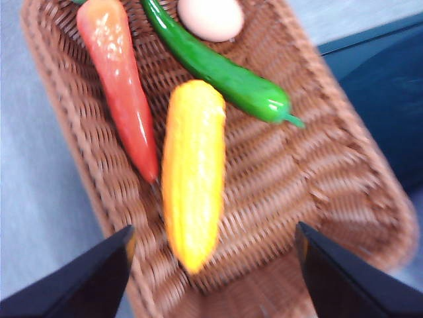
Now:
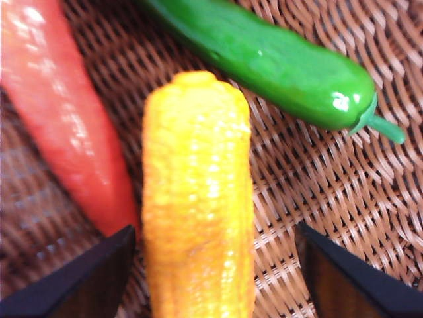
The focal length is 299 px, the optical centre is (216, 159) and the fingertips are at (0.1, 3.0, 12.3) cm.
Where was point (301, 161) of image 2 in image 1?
[254, 145]
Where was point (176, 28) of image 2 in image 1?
[188, 63]
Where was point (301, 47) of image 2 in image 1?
[252, 77]
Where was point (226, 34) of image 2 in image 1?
[214, 68]
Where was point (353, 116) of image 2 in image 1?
[279, 113]
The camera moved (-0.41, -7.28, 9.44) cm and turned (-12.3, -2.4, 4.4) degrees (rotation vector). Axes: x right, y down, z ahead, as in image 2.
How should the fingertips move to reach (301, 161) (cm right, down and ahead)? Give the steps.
In image 1: (254, 145)
Lens distortion: small
With the camera's turn undone = (254, 145) rotated by (12.3, 2.4, -4.4) degrees = (265, 75)
Disparity in y = 75 - 161 = -86 px
Pixels from centre = 75 - 159 = -84 px
Depth = (focal length * move down - pixels from centre * move ahead) / disparity = (299 * (-7.28) - (-84) * 9.44) / (-86) = (-2176.72 - (-792.96)) / (-86) = -1383.76 / (-86) = 16.1 cm
Right of the camera = (x - centre x) * depth / focal length = (301 - 216) * 16.1 / 299 = 4.6 cm
Down from the camera = (y - centre y) * depth / focal length = (161 - 159) * 16.1 / 299 = 0.1 cm
From the fingertips = (right, down, depth) - fingertips = (4.6, 0.1, 16.1) - (0.1, 3.0, 12.3) = (4.5, -2.9, 3.8) cm
Between the fingers? no
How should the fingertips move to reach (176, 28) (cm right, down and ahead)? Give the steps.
In image 1: (188, 63)
Lens distortion: small
With the camera's turn undone = (188, 63) rotated by (12.3, 2.4, -4.4) degrees = (188, -11)
Disparity in y = -11 - 28 = -39 px
Pixels from centre = -11 - 159 = -170 px
Depth = (focal length * move down - pixels from centre * move ahead) / disparity = (299 * (-7.28) - (-170) * 9.44) / (-39) = (-2176.72 - (-1604.8)) / (-39) = -571.92 / (-39) = 14.7 cm
Right of the camera = (x - centre x) * depth / focal length = (176 - 216) * 14.7 / 299 = -2.0 cm
Down from the camera = (y - centre y) * depth / focal length = (28 - 159) * 14.7 / 299 = -6.4 cm
From the fingertips = (right, down, depth) - fingertips = (-2.0, -6.4, 14.7) - (0.1, 3.0, 12.3) = (-2.1, -9.4, 2.4) cm
Between the fingers? no
